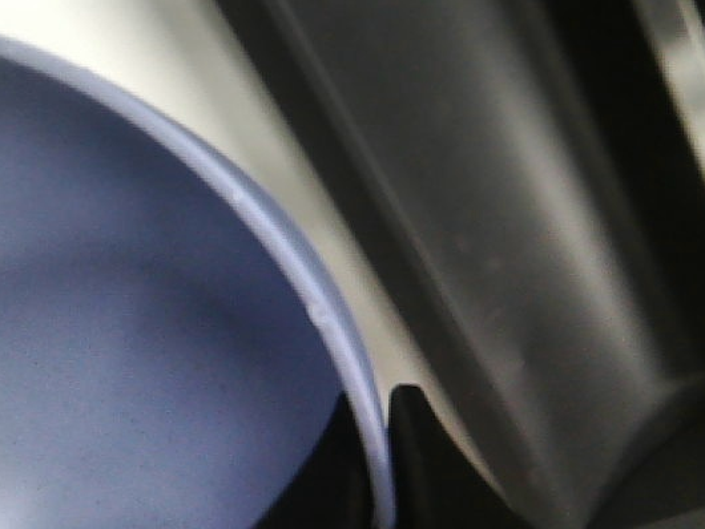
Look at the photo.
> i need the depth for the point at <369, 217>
270 mm
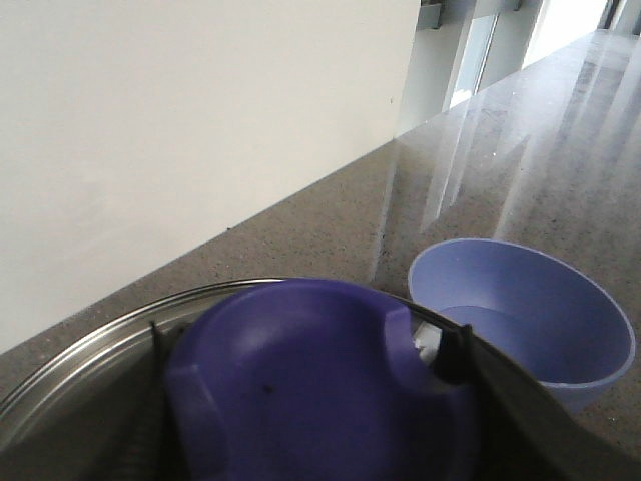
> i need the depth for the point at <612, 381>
282 mm
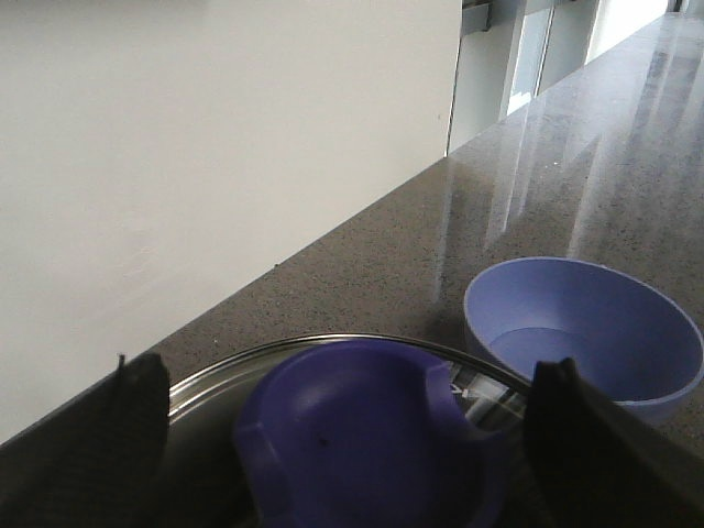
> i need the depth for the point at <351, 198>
575 mm
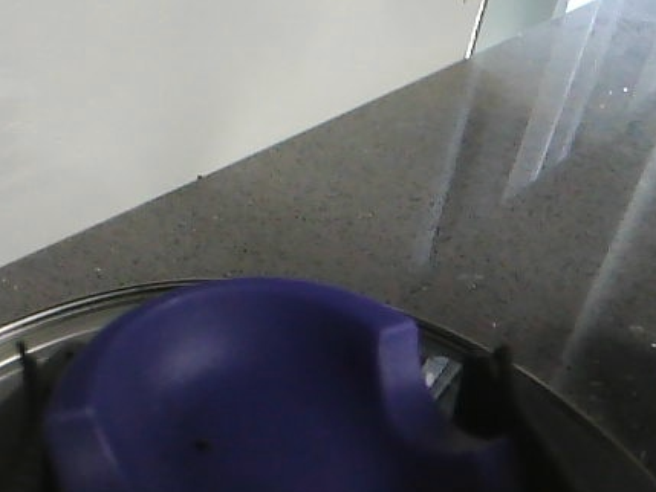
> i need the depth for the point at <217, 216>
457 mm
